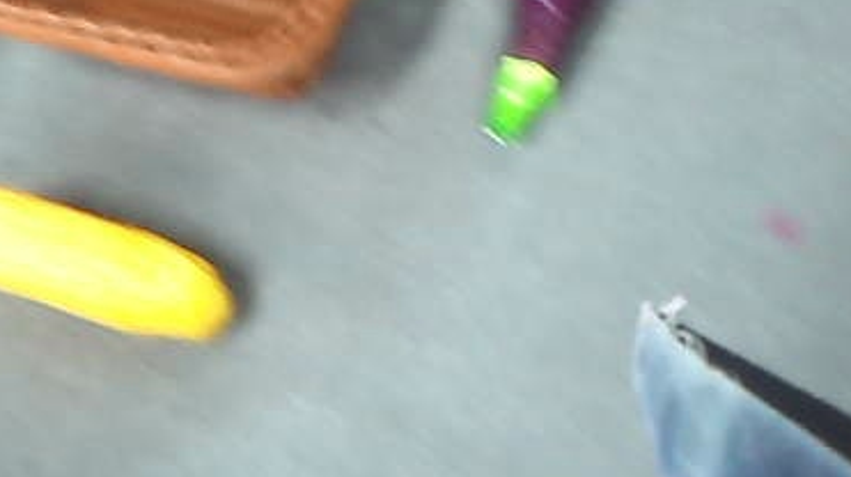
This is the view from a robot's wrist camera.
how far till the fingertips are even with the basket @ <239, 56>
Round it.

10 in.

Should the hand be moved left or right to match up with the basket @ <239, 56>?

Left.

